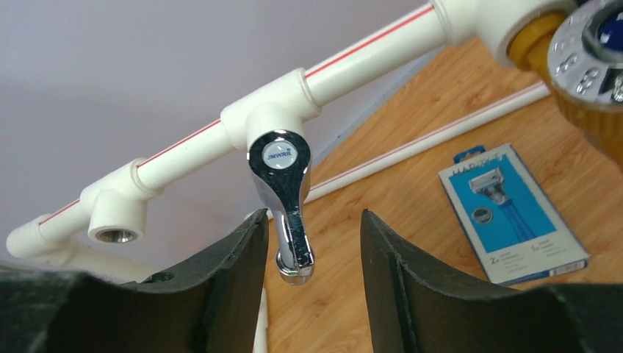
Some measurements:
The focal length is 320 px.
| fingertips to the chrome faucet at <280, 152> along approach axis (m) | 0.033 |
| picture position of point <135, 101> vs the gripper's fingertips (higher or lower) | higher |
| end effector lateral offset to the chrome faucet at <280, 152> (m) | left by 0.018 |
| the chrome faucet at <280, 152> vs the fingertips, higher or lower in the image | higher |
